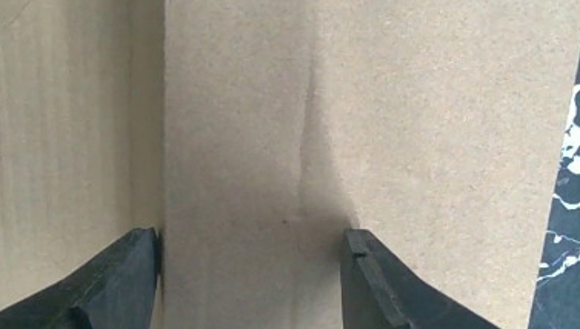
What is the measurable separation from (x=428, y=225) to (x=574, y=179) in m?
0.09

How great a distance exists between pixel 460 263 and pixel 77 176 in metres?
0.10

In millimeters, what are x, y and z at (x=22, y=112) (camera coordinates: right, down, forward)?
(-71, -14, 175)

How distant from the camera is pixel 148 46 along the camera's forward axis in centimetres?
17.1

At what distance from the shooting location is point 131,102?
178 millimetres

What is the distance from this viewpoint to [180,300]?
14.7 cm

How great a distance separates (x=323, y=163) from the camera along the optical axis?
14.3 cm

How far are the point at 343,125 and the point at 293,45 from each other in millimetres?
20

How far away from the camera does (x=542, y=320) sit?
0.23 metres

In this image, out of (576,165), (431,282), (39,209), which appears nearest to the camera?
(431,282)

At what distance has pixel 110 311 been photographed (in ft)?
0.34

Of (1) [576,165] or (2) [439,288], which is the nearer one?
(2) [439,288]

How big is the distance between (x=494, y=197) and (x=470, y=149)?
0.045 ft

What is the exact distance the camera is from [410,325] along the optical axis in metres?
0.09

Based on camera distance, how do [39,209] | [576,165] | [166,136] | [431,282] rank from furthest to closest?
[576,165] → [39,209] → [431,282] → [166,136]

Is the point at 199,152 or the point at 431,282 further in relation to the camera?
the point at 431,282

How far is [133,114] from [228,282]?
0.190 ft

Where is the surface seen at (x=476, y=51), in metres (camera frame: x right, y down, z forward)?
(0.039, -0.024, 0.141)

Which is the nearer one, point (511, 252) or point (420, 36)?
point (420, 36)

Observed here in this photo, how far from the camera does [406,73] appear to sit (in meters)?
0.14

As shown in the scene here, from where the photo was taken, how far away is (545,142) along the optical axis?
15.1cm

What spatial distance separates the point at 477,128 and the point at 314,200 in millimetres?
39

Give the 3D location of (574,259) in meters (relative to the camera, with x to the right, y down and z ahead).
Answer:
(0.096, 0.032, 0.226)
